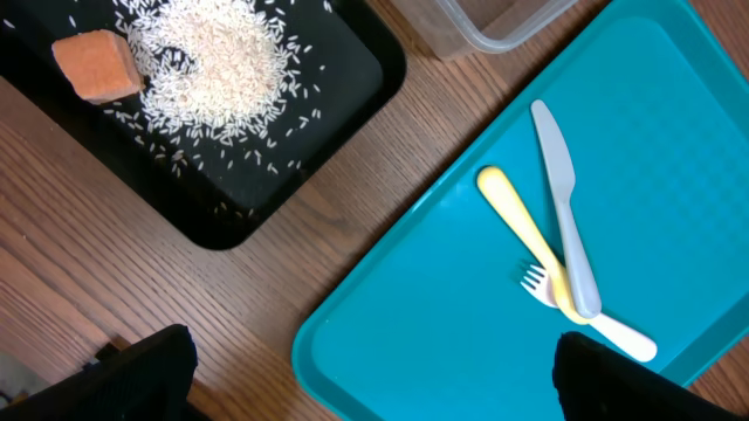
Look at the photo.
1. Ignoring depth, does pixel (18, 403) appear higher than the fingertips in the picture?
no
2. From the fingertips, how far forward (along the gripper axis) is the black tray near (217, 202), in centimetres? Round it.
19 cm
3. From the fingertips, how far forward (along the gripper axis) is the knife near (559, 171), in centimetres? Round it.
21 cm
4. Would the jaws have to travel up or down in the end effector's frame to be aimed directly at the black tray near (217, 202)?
down
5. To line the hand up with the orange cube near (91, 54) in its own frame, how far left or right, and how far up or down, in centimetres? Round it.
left: 18 cm; up: 6 cm
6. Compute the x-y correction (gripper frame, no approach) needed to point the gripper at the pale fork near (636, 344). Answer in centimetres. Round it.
right: 23 cm; down: 18 cm
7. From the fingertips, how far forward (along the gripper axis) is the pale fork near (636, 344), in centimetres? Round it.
18 cm
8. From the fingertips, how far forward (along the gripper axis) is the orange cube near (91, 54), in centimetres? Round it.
18 cm
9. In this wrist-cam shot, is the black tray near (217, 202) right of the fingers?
no
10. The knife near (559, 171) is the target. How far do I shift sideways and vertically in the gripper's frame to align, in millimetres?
right: 146 mm; down: 31 mm
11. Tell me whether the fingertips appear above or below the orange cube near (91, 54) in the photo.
below
